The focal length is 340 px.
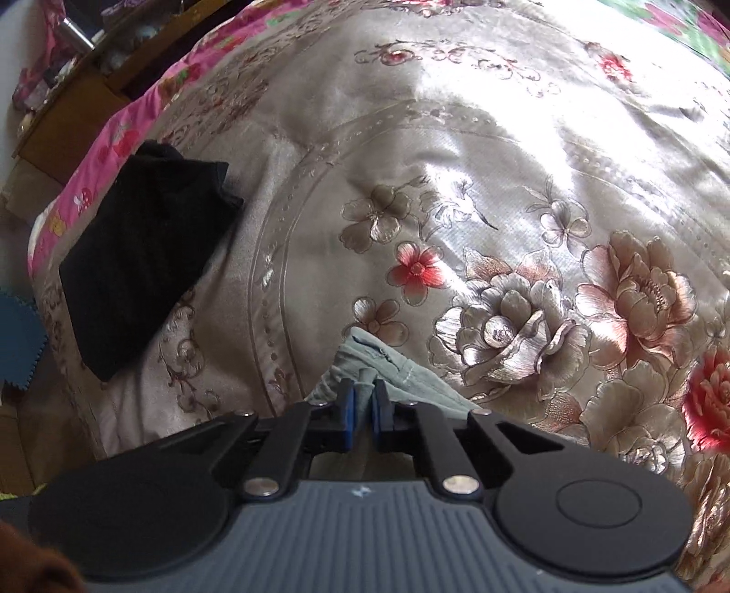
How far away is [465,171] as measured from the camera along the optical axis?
232 mm

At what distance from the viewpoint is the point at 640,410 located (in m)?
0.161

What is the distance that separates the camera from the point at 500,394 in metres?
0.188

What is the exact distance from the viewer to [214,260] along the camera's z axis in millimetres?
286

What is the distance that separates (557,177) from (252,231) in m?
0.253

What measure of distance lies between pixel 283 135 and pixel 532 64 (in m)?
0.268

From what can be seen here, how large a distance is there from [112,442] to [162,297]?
0.568ft

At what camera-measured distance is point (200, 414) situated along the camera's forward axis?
248mm

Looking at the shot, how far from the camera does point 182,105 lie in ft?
1.363

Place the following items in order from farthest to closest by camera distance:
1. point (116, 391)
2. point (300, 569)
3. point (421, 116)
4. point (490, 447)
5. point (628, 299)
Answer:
point (116, 391)
point (421, 116)
point (628, 299)
point (490, 447)
point (300, 569)

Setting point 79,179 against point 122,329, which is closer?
point 122,329

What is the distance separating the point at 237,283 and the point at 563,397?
252 millimetres

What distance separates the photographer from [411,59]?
27.0 centimetres

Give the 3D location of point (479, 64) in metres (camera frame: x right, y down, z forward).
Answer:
(0.120, -0.240, 0.259)

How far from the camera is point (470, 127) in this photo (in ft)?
0.791

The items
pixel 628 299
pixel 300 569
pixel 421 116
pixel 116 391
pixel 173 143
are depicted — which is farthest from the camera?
pixel 173 143

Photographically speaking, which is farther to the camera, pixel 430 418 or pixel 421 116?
pixel 421 116

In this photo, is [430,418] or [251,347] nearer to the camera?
[430,418]

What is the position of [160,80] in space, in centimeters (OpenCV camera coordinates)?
(-37.2, -42.3, 44.9)

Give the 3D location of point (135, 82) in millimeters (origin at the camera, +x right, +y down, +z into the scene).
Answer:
(-702, -702, 720)

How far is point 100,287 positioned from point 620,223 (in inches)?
18.95

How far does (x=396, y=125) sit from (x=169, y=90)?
18.76 inches

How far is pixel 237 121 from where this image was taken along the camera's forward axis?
13.06 inches
